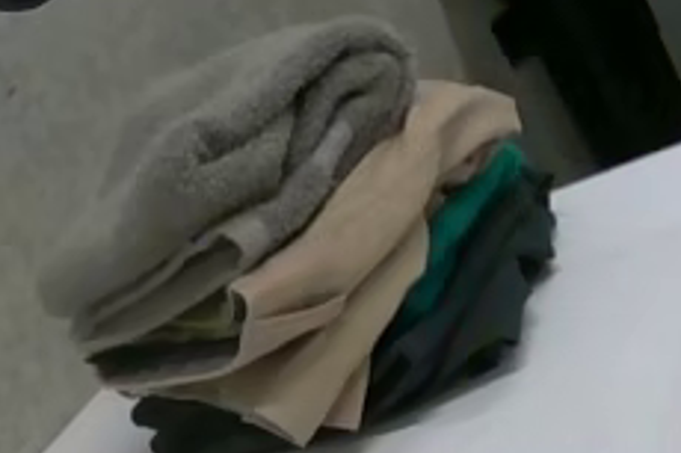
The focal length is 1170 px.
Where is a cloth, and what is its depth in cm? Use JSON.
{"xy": [241, 143], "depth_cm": 56.2}
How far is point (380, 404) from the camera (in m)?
0.594
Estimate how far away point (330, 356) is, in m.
0.570
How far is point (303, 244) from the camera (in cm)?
56.9
